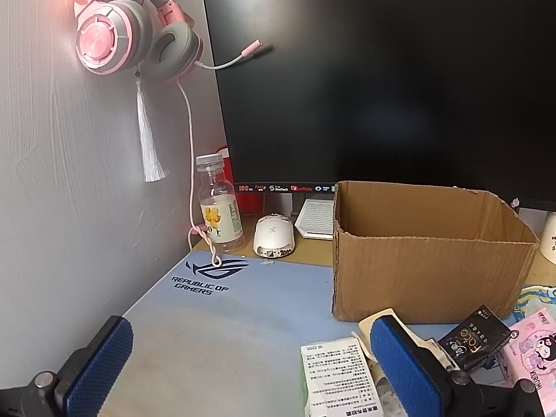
<question>To get the black packet seen at column 473, row 342 sliding away from the white mouse, which side of it do I hit, left or right, camera view?
1. right
2. left</question>
<answer>2</answer>
<question>Suppose a camera move to centre the dark monitor is too small. Which side of centre will the dark monitor still be on, left or right?
1. right
2. left</question>
<answer>1</answer>
<question>Would the white mouse lead if the black packet seen at column 473, row 342 and the white mouse got reeled in toward the camera together?
1. no
2. yes</question>
<answer>1</answer>
<question>Scanning this image right to left, as in Arabic, would you reach the dark monitor before or after the centre?
1. after
2. before</question>
<answer>2</answer>
<question>If the arm was aimed at the black packet seen at column 473, row 342 but stopped at the white mouse, on which side of its target did it miss, right or left?
1. right
2. left</question>
<answer>2</answer>
